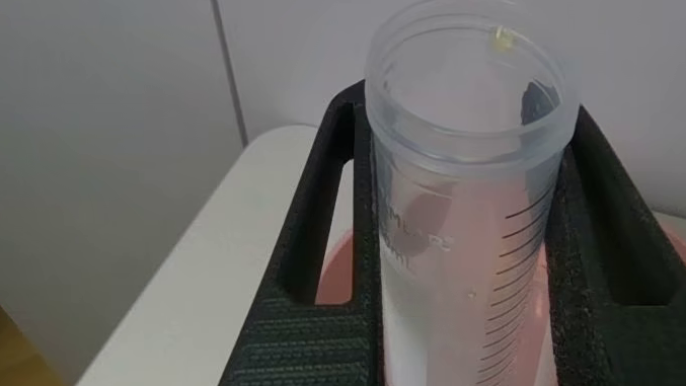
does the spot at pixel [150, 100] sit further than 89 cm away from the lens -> No.
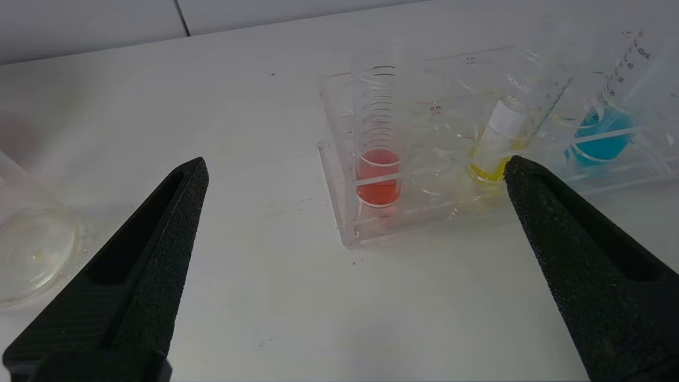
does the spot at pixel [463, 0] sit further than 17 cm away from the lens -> Yes.
